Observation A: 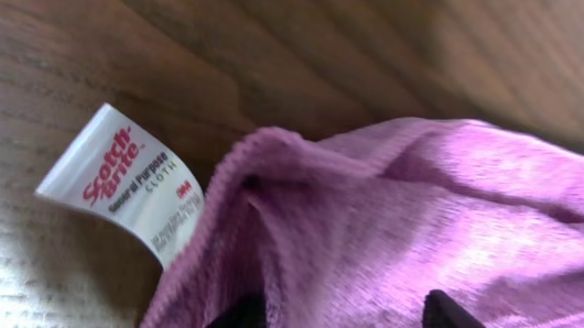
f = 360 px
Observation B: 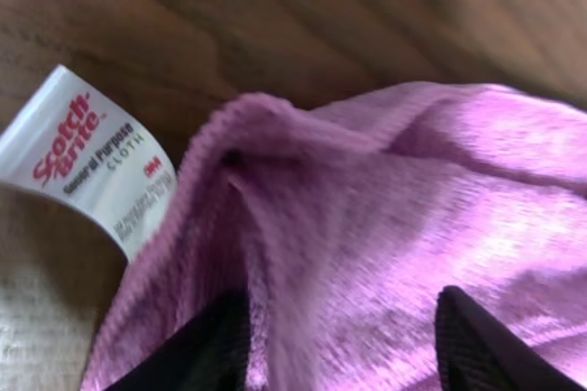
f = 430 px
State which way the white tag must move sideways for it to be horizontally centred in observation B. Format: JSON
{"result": "right"}
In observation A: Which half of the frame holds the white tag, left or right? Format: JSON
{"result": "left"}
